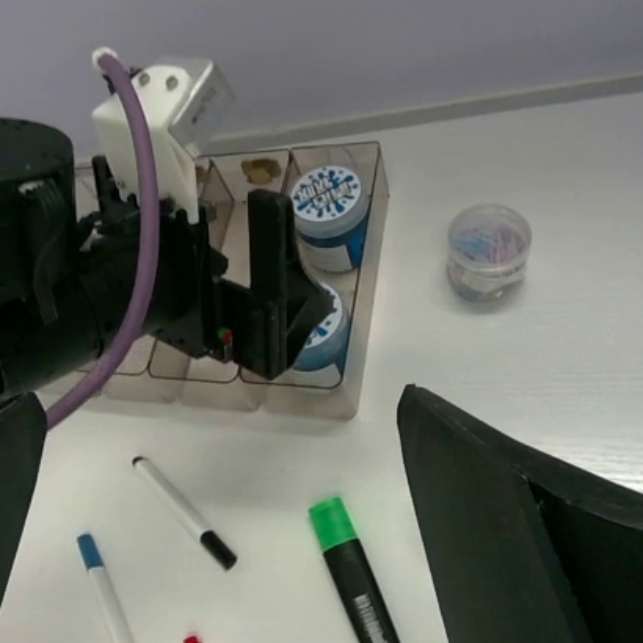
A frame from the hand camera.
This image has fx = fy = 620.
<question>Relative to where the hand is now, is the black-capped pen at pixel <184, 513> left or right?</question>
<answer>left</answer>
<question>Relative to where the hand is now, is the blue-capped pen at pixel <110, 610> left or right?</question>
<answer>left</answer>
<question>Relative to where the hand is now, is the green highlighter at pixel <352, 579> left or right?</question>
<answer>right</answer>
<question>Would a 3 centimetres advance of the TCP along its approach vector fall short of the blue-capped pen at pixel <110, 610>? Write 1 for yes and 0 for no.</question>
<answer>1</answer>
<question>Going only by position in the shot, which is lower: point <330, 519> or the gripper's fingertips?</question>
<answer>point <330, 519></answer>
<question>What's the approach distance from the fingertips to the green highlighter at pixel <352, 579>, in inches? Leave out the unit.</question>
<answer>2.0</answer>
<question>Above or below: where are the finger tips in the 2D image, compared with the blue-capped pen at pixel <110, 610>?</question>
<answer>above</answer>
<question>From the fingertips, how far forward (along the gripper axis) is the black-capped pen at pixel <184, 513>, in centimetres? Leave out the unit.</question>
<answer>11.4</answer>
